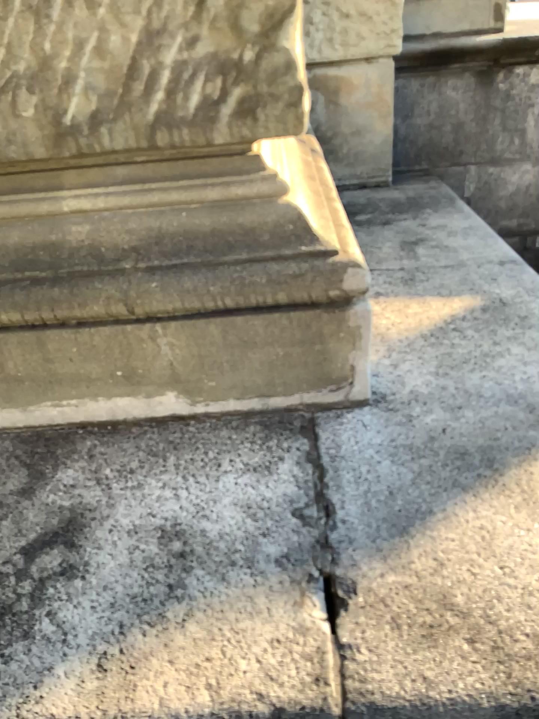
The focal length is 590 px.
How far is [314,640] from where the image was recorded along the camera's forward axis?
2.77 feet

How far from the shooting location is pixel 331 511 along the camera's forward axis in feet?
3.46

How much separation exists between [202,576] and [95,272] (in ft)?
2.04

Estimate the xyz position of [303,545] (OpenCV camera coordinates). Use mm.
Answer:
(59, 324, 995)

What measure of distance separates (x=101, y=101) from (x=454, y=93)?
94.1 inches

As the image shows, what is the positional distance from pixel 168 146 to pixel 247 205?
7.7 inches

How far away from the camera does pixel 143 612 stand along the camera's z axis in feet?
2.99

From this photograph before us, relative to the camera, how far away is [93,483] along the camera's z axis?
117 centimetres

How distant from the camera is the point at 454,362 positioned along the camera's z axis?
4.72 feet

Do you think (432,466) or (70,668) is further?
(432,466)

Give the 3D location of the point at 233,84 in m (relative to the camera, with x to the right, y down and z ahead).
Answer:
(-0.06, -0.49, 1.08)

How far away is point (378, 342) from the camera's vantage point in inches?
61.0

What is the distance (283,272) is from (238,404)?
1.05ft

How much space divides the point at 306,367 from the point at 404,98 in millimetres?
2234

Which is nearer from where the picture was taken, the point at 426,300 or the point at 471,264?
the point at 426,300

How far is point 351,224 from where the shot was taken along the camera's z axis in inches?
93.5

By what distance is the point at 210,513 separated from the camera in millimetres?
1073

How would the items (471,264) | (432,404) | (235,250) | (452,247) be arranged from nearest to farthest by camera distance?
(235,250) < (432,404) < (471,264) < (452,247)

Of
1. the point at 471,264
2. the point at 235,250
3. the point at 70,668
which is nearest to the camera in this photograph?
the point at 70,668

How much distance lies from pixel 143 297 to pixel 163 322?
0.07 m

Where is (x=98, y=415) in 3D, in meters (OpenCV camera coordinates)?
(-0.38, 0.14, 1.31)

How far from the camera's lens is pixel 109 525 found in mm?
1069

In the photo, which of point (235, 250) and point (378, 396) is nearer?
point (235, 250)
